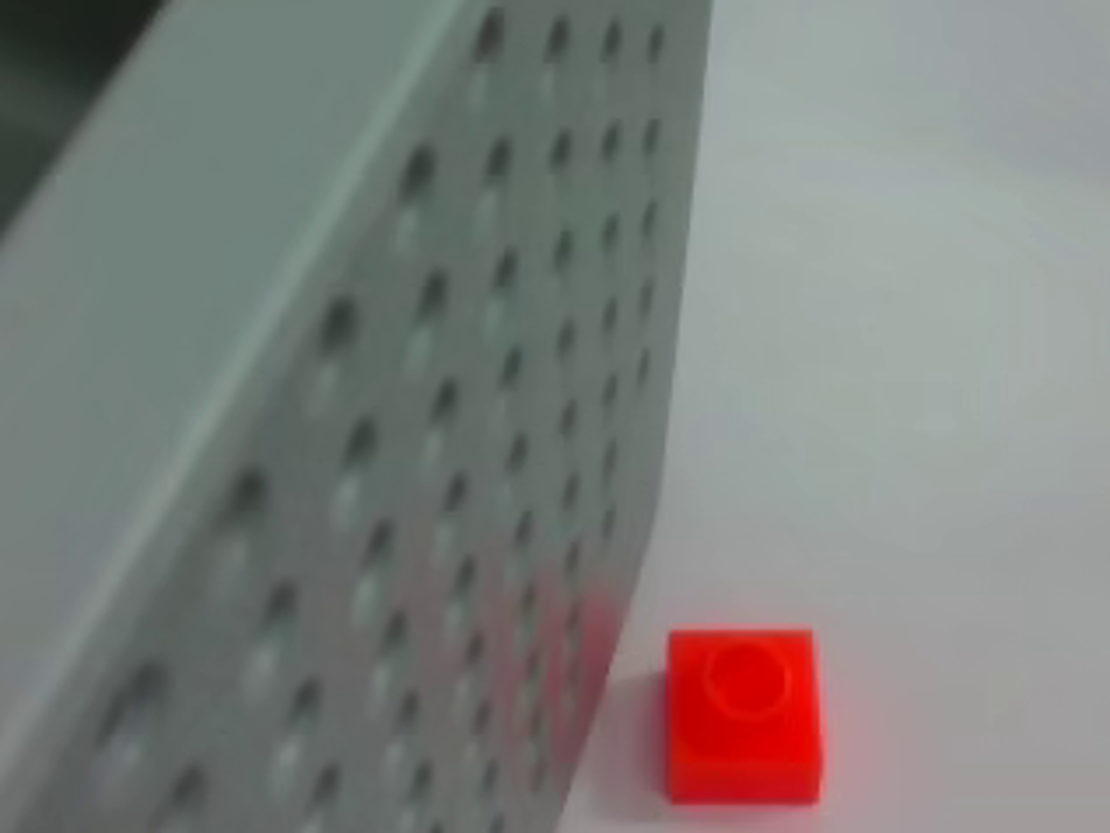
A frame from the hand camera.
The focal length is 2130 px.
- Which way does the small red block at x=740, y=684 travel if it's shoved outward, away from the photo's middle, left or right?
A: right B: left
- A
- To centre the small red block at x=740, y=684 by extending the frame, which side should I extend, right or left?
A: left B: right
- B
